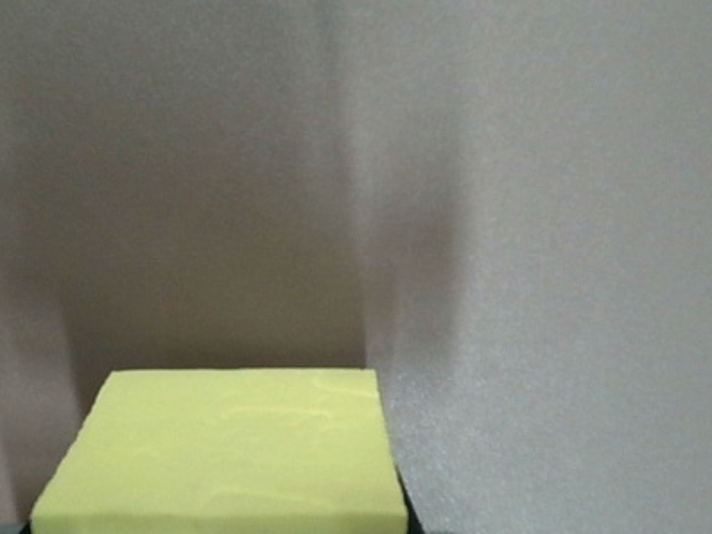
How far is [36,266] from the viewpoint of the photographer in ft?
0.54

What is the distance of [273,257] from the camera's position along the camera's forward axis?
0.17 metres

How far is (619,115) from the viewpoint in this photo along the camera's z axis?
165mm

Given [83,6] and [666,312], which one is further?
[666,312]

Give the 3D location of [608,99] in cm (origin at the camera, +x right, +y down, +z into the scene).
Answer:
(5.7, -3.8, 16.4)

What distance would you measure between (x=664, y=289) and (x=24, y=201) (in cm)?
15.7

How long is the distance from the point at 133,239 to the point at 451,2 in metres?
0.09

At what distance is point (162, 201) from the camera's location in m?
0.16

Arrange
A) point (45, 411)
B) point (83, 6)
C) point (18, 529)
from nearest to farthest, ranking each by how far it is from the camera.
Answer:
point (18, 529) → point (83, 6) → point (45, 411)

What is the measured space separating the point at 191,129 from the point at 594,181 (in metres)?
0.10

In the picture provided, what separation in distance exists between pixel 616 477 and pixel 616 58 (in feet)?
0.34

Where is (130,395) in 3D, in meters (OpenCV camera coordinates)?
(-0.050, 0.028, 0.148)

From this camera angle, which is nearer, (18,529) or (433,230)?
(18,529)

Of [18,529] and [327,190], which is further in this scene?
[327,190]

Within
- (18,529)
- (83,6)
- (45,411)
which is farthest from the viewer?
(45,411)

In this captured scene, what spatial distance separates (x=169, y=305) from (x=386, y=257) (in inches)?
2.16

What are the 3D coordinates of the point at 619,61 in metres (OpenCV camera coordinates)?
(0.059, -0.046, 0.162)

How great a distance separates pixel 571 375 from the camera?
0.18m

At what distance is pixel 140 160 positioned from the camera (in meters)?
0.16

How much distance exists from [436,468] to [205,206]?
9.0 centimetres

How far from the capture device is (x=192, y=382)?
0.15 metres

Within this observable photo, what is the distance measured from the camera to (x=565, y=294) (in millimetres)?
175

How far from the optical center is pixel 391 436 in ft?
0.59
